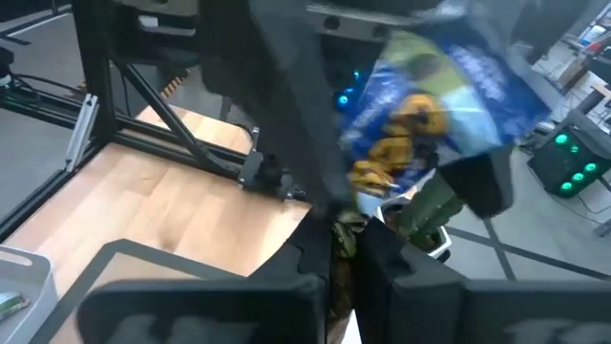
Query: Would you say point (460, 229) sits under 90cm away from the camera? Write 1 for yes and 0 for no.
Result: 0
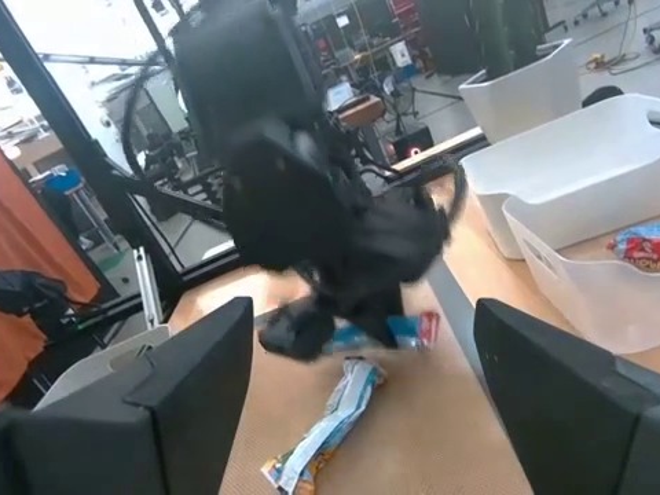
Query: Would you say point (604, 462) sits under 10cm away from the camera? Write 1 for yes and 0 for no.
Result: 1
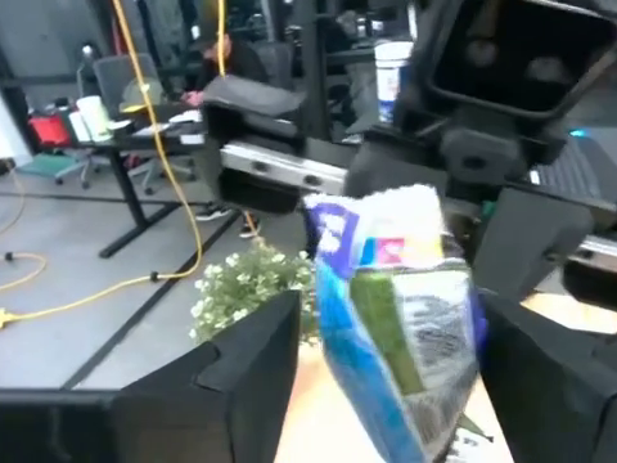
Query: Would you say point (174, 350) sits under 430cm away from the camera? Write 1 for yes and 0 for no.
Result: 1
